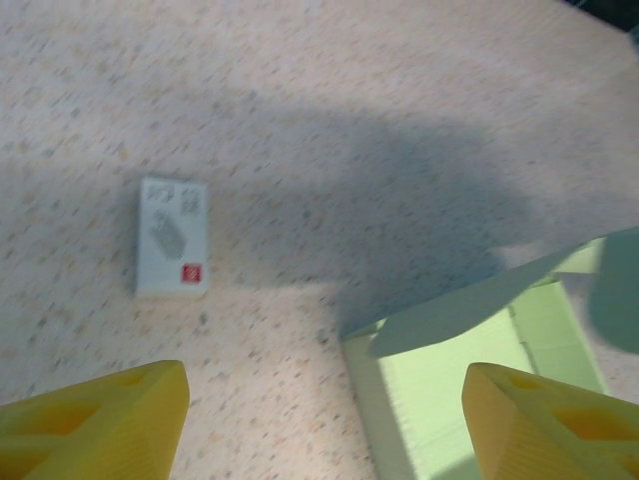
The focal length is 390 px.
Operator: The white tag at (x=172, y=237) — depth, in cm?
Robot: 17.7 centimetres
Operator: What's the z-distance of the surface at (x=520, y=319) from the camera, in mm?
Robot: 276 millimetres
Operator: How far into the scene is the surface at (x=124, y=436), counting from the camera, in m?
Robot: 0.067 metres
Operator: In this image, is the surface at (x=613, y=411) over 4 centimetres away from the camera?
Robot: yes
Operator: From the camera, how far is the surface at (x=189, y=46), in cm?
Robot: 23.5 centimetres
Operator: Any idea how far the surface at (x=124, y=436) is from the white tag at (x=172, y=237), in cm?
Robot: 12.1 centimetres
